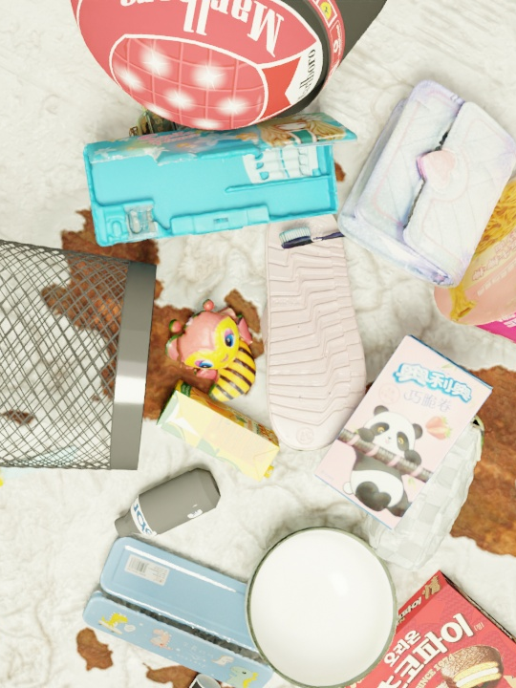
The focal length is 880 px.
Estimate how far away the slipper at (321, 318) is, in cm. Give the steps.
Opposite edges: (307, 218), (319, 449)
Actual size across the line of sight ~ 22.5 cm
Size in the image = sqrt((319 - 307)**2 + (449 - 218)**2) = 231 px
Depth = focal length * actual size / size in the image = 880 * 22.5 / 231 = 85.7 cm
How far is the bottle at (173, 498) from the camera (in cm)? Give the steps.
Opposite edges: (116, 530), (216, 482)
Actual size across the line of sight ~ 11.2 cm
Size in the image = sqrt((216 - 116)**2 + (530 - 482)**2) = 111 px
Depth = focal length * actual size / size in the image = 880 * 11.2 / 111 = 88.8 cm
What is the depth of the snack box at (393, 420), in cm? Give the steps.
Opposite edges: (450, 359), (352, 502)
Actual size across the line of sight ~ 15.4 cm
Size in the image = sqrt((450 - 352)**2 + (502 - 359)**2) = 173 px
Depth = focal length * actual size / size in the image = 880 * 15.4 / 173 = 78.3 cm
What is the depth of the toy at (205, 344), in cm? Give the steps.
Opposite edges: (210, 300), (211, 397)
Actual size across the line of sight ~ 9.5 cm
Size in the image = sqrt((211 - 210)**2 + (397 - 300)**2) = 97 px
Depth = focal length * actual size / size in the image = 880 * 9.5 / 97 = 86.2 cm
